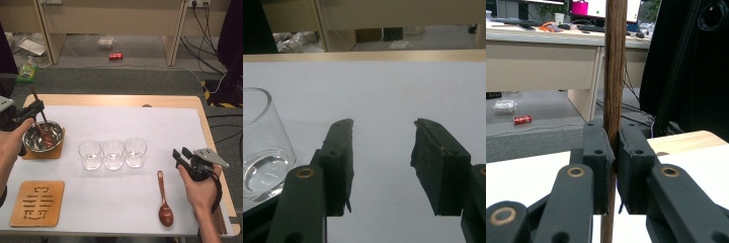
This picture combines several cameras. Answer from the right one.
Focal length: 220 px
Q1. please estimate depth for pixel <487, 188>
Measure in cm.
A1. roughly 36 centimeters

Q2. Pixel <583, 99> to the handle @ <613, 76>, how far (cm)?
A2. roughly 193 centimeters

Q3. Can you tell if the handle @ <613, 76> is more than 6.4 centimeters away from the camera? Answer yes or no.
A3. yes

Q4. Straight-line distance, pixel <551, 91> to pixel <487, 188> (cm)?
A4. roughly 220 centimeters

Q5. Looking at this photo, is pixel <608, 99> farther from the camera than pixel <551, 91>? Answer yes or no.
A5. no

Q6. distance pixel <586, 93> and pixel <698, 27>
Measure in cm.
A6. roughly 97 centimeters

Q7. Has pixel <583, 99> got more than 400 centimeters of space between it and the camera? Answer yes or no.
A7. no

